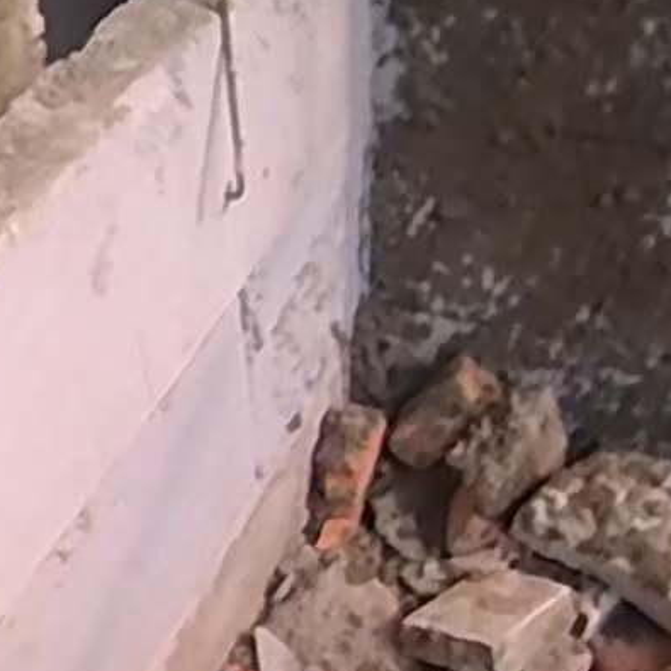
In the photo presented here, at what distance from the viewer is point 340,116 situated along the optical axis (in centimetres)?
95.1

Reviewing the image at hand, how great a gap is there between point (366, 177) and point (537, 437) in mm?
269

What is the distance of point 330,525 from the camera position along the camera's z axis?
110.3 centimetres

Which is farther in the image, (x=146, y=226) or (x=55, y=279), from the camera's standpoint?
(x=146, y=226)

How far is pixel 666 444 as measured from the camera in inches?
44.00

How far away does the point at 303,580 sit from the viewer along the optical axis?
104.1cm

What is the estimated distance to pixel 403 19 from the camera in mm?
982

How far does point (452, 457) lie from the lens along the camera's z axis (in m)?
1.041

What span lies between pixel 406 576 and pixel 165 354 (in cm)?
43.6

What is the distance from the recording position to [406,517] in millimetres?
1105

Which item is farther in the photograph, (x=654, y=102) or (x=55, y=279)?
(x=654, y=102)

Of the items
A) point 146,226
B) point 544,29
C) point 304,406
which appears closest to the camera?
point 146,226

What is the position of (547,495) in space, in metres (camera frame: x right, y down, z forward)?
(0.177, 0.135, 1.020)

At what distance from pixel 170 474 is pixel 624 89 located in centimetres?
45.6

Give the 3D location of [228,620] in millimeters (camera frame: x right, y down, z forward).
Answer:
(-90, 240, 988)

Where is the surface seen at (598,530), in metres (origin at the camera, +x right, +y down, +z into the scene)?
(0.213, 0.161, 0.996)

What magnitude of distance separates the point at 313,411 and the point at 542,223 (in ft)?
0.836

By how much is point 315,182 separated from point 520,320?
0.271 m

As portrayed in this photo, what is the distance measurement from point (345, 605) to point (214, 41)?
51.1cm

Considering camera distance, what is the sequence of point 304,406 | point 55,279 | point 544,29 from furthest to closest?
point 304,406 → point 544,29 → point 55,279

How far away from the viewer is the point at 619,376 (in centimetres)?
110.3

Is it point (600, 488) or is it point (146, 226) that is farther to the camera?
point (600, 488)

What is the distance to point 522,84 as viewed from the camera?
38.25 inches
